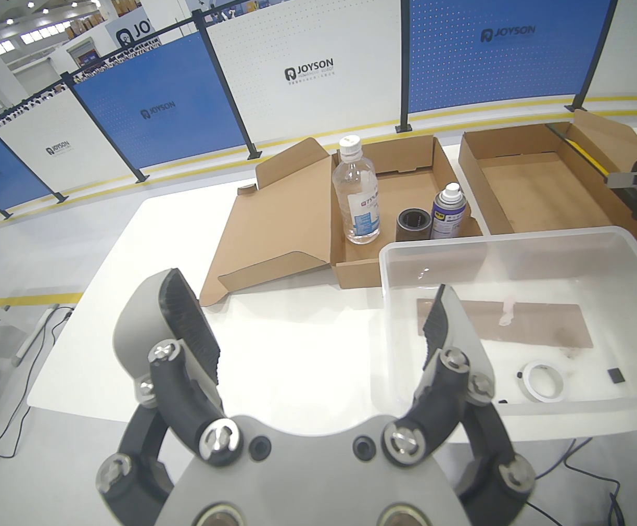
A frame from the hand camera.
How long would a straight line from the point at (454, 464) to the brown card at (530, 324) be?
1. 49 millimetres 2. 421 millimetres 3. 100 millimetres 4. 205 millimetres
4.
What is the distance between the camera and the brown card at (530, 324)?
1. 323 millimetres 2. 153 millimetres
1.
How far from the camera would you say the spray can at (447, 210) is?
1. 1033 millimetres 2. 354 millimetres 3. 604 millimetres 4. 1765 millimetres
2.
So which is further, the point at (414, 181) or the point at (435, 56)?
1. the point at (435, 56) 2. the point at (414, 181)
1.
Estimate depth: the point at (178, 134).
1. 10389 millimetres 2. 20898 millimetres 3. 2568 millimetres 4. 5165 millimetres
3.
What distance is the point at (168, 403) from the camera at?
1. 111 millimetres 2. 68 millimetres
2.
